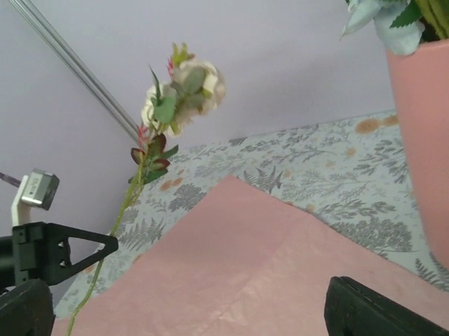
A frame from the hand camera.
Which vertical edge of the frame is not the closest one to the vase at column 446, row 77, right or left?
(A) right
(B) left
B
For the vase at column 446, row 77 to be kept by the crop, which half of the frame should be trimmed off, left or right?
(A) right
(B) left
B
Are both of these false from the camera's view: 'the white flower at column 400, row 39 is left of the gripper' and 'the gripper is right of the white flower at column 400, row 39'?
(A) yes
(B) no
A
Splitting the image down the middle and listing items per half, on which half's list, left or right, does the white flower at column 400, row 39 appear?
(A) left
(B) right
B
